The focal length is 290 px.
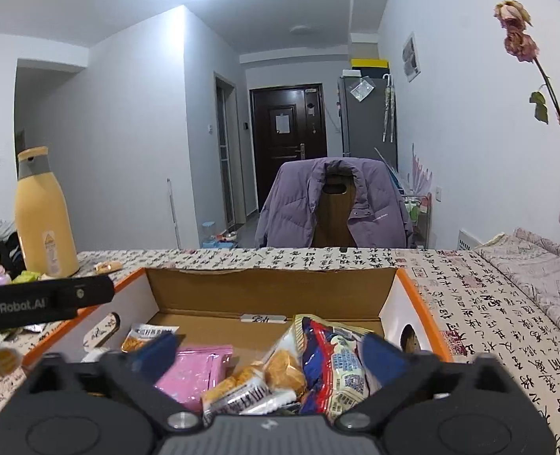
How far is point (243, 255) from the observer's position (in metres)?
0.599

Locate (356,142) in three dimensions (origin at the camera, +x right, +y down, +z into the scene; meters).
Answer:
(0.764, -0.869, 2.807)

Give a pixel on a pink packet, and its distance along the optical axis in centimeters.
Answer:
[195, 369], 22.8 centimeters

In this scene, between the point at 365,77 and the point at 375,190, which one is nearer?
the point at 375,190

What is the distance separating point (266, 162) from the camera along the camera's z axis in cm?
468.5

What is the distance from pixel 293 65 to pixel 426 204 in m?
3.461

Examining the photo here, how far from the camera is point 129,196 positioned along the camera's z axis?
279.2cm

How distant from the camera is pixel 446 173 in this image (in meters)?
1.487

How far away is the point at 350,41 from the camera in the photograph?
315.0 centimetres

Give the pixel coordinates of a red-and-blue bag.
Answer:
(333, 371)

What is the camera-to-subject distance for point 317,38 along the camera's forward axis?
3493 millimetres

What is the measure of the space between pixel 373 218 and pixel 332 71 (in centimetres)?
393.5

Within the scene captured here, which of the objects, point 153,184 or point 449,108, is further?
point 153,184

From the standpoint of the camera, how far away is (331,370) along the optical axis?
0.168 meters

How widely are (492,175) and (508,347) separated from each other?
1012 mm

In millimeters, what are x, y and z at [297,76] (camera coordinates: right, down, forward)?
(292, -2418, 4222)

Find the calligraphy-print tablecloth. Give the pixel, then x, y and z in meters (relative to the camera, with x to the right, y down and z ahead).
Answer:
(486,304), at (0.297, 0.099, 0.332)

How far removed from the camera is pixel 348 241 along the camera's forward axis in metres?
1.121

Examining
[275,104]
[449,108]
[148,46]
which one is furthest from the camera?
[275,104]

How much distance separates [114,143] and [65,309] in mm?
3176
